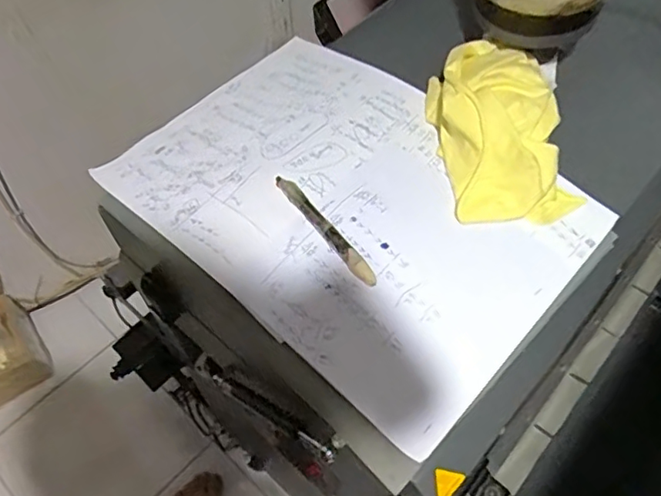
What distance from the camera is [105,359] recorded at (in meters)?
1.472

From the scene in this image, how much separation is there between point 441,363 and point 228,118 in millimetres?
335

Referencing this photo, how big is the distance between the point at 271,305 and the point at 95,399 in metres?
1.286

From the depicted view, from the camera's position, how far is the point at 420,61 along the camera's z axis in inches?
30.38

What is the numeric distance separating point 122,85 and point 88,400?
845 millimetres

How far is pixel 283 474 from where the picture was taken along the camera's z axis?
1.301 m

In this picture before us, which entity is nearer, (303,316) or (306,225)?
(303,316)

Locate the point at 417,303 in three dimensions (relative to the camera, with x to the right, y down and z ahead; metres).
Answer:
(0.072, 0.045, 0.462)

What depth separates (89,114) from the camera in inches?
53.88

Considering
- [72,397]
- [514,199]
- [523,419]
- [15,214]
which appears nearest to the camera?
[514,199]

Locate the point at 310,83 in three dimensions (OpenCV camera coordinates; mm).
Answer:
(-22, -181, 620)

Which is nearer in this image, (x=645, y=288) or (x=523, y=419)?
(x=523, y=419)

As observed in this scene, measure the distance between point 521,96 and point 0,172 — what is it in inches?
46.46

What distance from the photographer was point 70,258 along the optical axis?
149.2cm

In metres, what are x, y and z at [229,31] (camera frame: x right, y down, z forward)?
(-0.256, -0.549, 1.428)

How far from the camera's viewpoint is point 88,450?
1617 millimetres

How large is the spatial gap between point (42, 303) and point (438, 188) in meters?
1.339

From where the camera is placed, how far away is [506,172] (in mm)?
497

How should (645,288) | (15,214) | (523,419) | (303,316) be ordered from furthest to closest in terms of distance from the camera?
(15,214) → (645,288) → (523,419) → (303,316)

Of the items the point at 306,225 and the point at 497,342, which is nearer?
the point at 497,342

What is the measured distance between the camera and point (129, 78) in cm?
142.3

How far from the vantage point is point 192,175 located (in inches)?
21.25

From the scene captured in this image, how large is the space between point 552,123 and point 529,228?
10.1 centimetres
